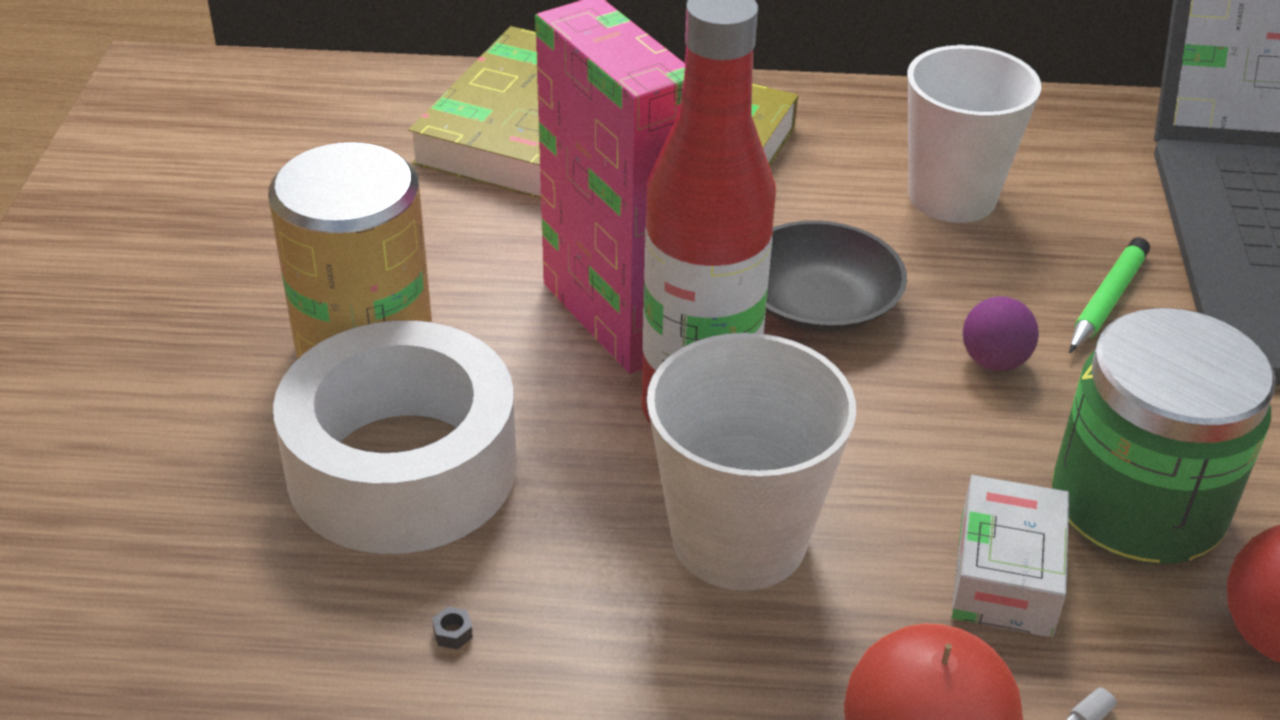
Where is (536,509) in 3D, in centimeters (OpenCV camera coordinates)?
(-5.0, 7.3, 74.5)

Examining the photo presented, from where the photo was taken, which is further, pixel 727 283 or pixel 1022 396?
pixel 1022 396

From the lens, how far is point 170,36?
2263mm

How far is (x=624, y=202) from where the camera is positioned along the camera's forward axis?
75.1 cm

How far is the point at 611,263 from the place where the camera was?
0.79 meters

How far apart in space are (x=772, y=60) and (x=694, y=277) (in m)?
0.65

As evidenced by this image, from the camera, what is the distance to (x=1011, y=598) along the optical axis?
2.233 ft

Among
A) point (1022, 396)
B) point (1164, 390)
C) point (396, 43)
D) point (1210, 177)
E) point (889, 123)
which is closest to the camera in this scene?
point (1164, 390)

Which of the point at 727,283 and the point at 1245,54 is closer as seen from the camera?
the point at 727,283

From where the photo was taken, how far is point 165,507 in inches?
29.20

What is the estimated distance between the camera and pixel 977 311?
2.662 feet

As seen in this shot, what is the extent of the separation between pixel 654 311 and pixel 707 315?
0.097ft

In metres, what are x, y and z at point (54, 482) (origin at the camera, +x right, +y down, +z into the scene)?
(-0.287, 0.060, 0.753)

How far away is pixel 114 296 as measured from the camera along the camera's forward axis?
86.1 cm

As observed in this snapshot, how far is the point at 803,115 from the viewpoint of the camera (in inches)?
39.91

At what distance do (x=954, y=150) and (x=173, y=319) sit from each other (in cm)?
45.2

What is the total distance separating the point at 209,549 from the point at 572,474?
0.580 ft
